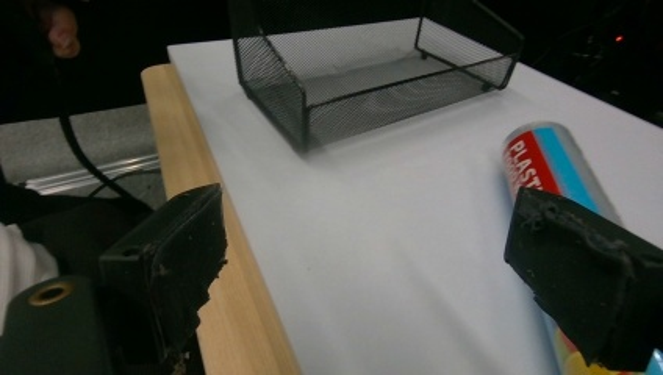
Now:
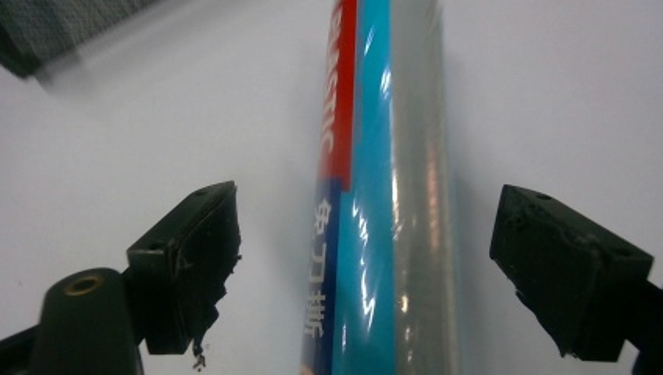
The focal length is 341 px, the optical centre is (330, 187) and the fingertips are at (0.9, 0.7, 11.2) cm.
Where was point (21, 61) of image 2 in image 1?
[298, 144]
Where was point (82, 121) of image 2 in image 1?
[333, 182]
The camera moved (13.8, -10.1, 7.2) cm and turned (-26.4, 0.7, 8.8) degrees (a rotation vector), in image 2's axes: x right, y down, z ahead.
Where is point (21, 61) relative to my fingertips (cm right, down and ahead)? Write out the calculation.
Same point in image 1: (298, 144)
Lens distortion: small
Without the rotation = (298, 144) rotated by (26.4, -0.7, -8.8) degrees = (266, -31)
Shift in x = 266 - 21 = 245 px
Pixels from centre = 266 - 330 = -64 px
Depth = (focal length · move right - pixels from centre · move ahead) / shift = (341 · 13.8 - (-64) · 7.2) / 245 = (4705.8 - (-460.8)) / 245 = 5166.6 / 245 = 21.1 cm
Right of the camera ≈ -19.3 cm
Down from the camera ≈ -7.8 cm
From the fingertips = (right, down, depth) - fingertips = (-19.3, -7.8, 21.1) - (0.9, 0.7, 11.2) = (-20.2, -8.5, 9.9) cm
Would closing now pinch that exact spot? no
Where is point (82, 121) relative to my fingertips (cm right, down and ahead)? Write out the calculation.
Same point in image 1: (333, 182)
Lens distortion: small
Without the rotation = (333, 182) rotated by (26.4, -0.7, -8.8) degrees = (315, 12)
Shift in x = 315 - 82 = 233 px
Pixels from centre = 315 - 330 = -15 px
Depth = (focal length · move right - pixels from centre · move ahead) / shift = (341 · 13.8 - (-15) · 7.2) / 233 = (4705.8 - (-108)) / 233 = 4813.8 / 233 = 20.7 cm
Right of the camera ≈ -15.3 cm
Down from the camera ≈ -4.1 cm
From the fingertips = (right, down, depth) - fingertips = (-15.3, -4.1, 20.7) - (0.9, 0.7, 11.2) = (-16.2, -4.8, 9.5) cm
Would closing now pinch that exact spot? no
